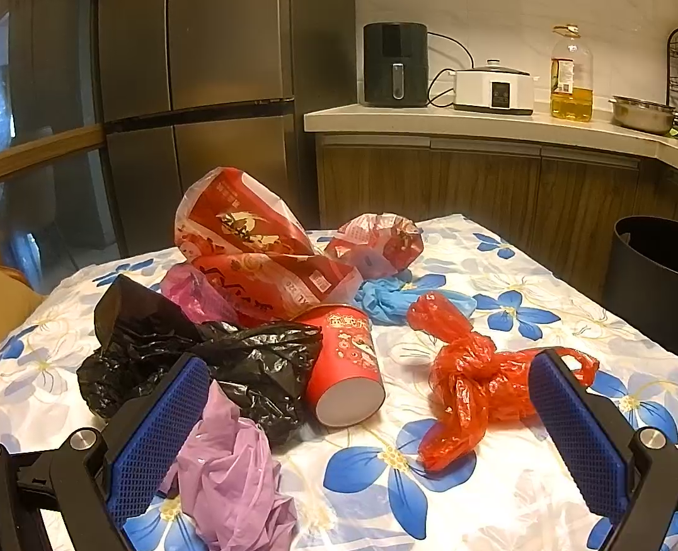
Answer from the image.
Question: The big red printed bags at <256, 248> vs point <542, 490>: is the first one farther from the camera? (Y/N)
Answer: Y

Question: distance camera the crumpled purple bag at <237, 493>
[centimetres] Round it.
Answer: 17 centimetres

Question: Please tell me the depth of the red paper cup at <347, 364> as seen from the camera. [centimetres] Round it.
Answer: 26 centimetres

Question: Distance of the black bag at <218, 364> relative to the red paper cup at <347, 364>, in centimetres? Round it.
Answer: 9 centimetres

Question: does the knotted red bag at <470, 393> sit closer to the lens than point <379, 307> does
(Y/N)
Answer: Y

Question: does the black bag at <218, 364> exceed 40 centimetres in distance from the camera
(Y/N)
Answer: N

